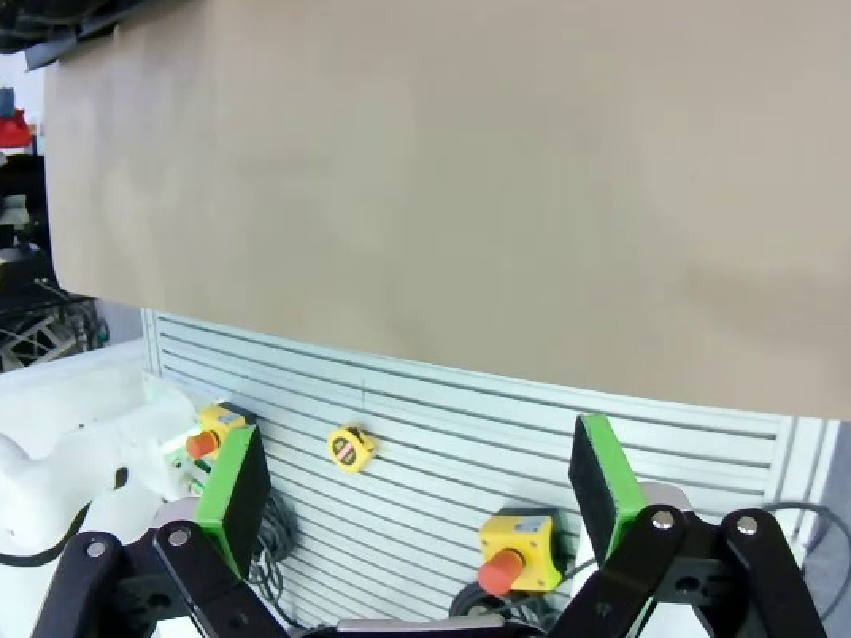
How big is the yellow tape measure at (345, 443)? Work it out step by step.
Real span: about 5.8 cm
Edge pixels: (333, 431), (364, 463)
Span in the image = sqrt((364 - 333)^2 + (463 - 431)^2) = 45 px
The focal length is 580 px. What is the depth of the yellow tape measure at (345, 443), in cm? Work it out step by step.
Distance from the camera = focal length * real span / span in the image = 580 * 5.8 / 45 = 74.8 cm
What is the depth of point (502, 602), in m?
0.60
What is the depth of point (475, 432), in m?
0.62
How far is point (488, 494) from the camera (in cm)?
62.4
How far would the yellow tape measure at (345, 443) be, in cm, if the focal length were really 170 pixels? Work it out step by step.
Distance from the camera = focal length * real span / span in the image = 170 * 5.8 / 45 = 21.9 cm
